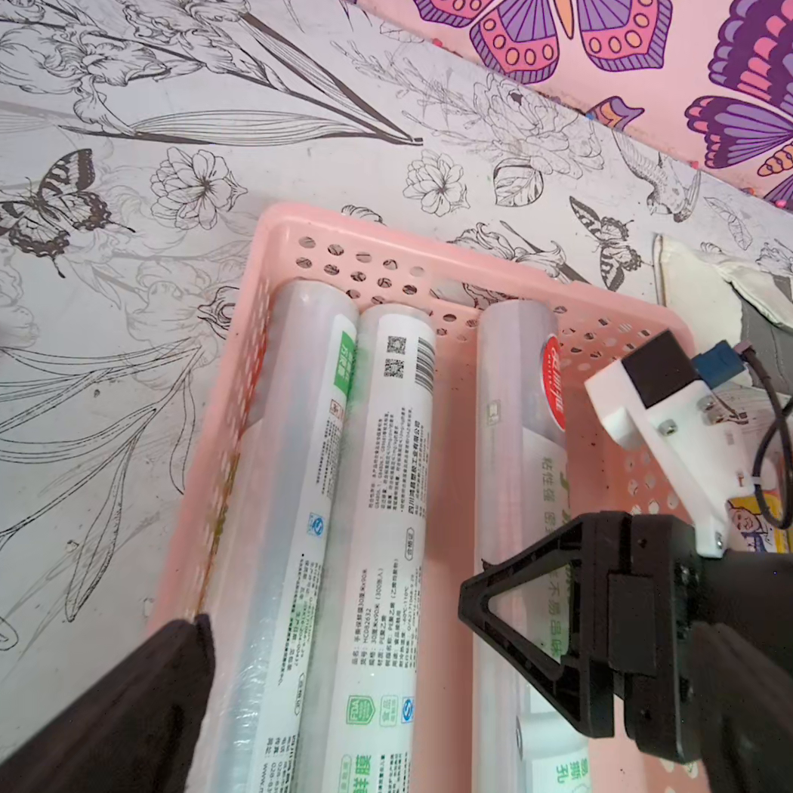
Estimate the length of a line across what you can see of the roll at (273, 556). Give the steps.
Physical span ≈ 4.4 cm
Edge pixels: (217, 548), (323, 564)
Span in the image = sqrt((323 - 217)^2 + (564 - 548)^2) = 107 px
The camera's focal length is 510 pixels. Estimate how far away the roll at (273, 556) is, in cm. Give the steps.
Depth = focal length * physical span / span in the image = 510 * 4.4 / 107 = 21.0 cm
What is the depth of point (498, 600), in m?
0.217
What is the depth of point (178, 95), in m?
0.357
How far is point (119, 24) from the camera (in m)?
0.367
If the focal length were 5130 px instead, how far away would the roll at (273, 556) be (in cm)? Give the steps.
Depth = focal length * physical span / span in the image = 5130 * 4.4 / 107 = 211.0 cm
